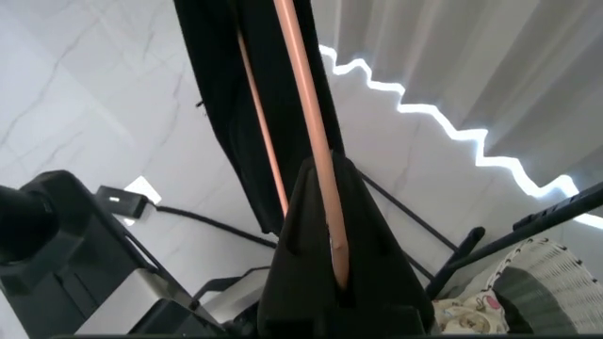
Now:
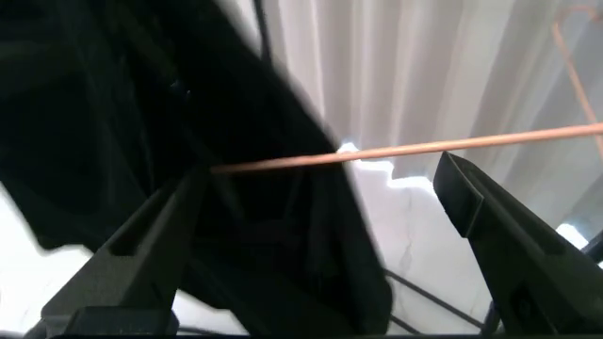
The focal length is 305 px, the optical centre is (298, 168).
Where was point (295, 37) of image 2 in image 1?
out of view
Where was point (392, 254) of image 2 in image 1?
[387, 174]
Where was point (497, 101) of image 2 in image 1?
[544, 26]
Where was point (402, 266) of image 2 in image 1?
[396, 186]
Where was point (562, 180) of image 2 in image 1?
[582, 127]
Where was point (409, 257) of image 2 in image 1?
[404, 179]
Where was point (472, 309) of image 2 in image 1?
[450, 234]
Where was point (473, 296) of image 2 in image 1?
[455, 223]
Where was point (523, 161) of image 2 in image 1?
[548, 101]
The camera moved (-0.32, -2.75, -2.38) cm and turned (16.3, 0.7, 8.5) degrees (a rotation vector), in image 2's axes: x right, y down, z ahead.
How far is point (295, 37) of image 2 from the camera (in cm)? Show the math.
Same point in image 1: out of view, so can't triangulate
Estimated depth ≈ 127.5 cm
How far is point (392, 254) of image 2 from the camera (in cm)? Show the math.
Same point in image 1: (387, 174)
Lens distortion: small
Without the rotation = (387, 174) rotated by (-16.3, -0.7, -8.5) degrees = (393, 249)
Shift in y = 249 − 254 = -5 px, too small to triangulate
Estimated depth ≈ 121.7 cm
